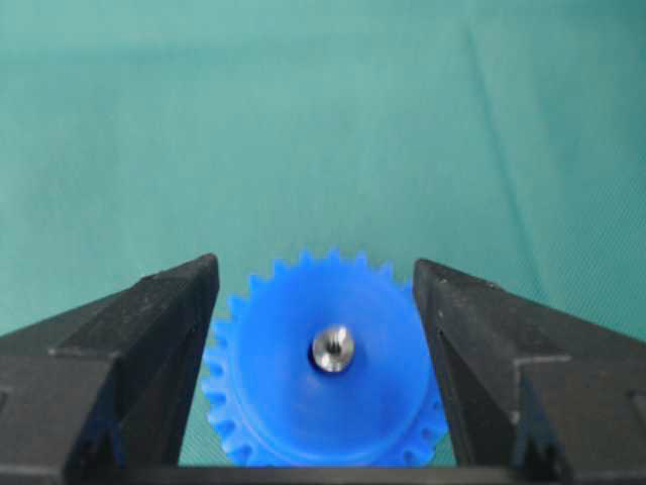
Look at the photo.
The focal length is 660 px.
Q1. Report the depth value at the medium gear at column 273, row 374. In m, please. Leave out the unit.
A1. 0.186

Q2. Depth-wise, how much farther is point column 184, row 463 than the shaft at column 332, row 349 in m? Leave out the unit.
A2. 0.033

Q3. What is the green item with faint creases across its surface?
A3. It is a piece of cloth.

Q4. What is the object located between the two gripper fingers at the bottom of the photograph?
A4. A blue gear

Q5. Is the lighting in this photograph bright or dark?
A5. Bright

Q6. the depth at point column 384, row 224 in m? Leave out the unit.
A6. 0.255

